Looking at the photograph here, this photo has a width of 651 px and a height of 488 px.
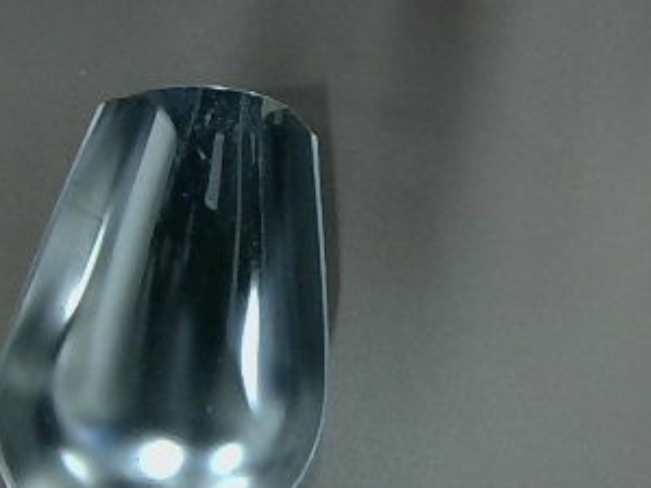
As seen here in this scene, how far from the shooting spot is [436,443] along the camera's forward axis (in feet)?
1.129

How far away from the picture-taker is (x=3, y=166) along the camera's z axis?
13.64 inches

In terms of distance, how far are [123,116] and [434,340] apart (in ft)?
0.408

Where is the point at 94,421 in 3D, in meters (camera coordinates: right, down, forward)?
(-0.066, 0.051, 0.311)

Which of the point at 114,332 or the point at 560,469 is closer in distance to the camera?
the point at 114,332

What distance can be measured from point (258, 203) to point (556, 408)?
0.122 m

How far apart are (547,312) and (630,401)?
0.042 metres

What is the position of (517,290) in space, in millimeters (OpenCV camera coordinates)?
(65, 16, 339)

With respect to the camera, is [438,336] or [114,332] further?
[438,336]

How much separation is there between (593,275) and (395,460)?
0.091 meters

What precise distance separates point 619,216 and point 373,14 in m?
0.109

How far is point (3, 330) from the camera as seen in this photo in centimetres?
35.0

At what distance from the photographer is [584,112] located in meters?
0.334

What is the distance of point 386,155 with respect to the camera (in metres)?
0.339

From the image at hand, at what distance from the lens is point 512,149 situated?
33.6cm

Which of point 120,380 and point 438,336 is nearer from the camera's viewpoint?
point 120,380

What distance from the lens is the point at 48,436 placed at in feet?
1.015

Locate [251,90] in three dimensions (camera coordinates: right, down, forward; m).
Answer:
(-0.025, -0.051, 0.339)

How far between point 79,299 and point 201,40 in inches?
3.68

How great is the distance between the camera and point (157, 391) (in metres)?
0.314

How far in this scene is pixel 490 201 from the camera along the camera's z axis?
1.109ft
